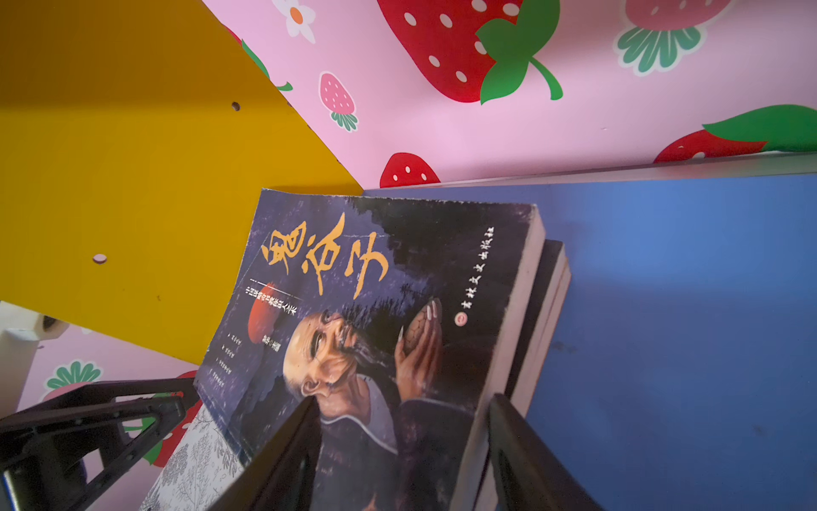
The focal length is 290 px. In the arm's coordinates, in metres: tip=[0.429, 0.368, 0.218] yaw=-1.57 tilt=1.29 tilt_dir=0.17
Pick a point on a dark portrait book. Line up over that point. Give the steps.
Dark portrait book: at (375, 310)
Spot straight below the gripper: (409, 418)
Gap right in the image ≈ -0.010 m
Gap up in the image ≈ 0.038 m
Image right, in the arm's axes = (cos(yaw), sin(yaw)) = (cos(-1.57), sin(-1.57)) = (0.001, -1.000)
Image up, in the arm's axes = (-sin(yaw), cos(yaw)) = (1.000, 0.001)
Move = gap right × image right + gap up × image up = -0.010 × (0.001, -1.000) + 0.038 × (1.000, 0.001) = (0.038, 0.010) m
New position = tip + move = (0.429, 0.368) + (0.038, 0.010) = (0.467, 0.378) m
Distance to move = √(0.038² + 0.010²) = 0.039 m
Lined up to begin with (within 0.02 m)? 0.039 ≥ 0.02, so no
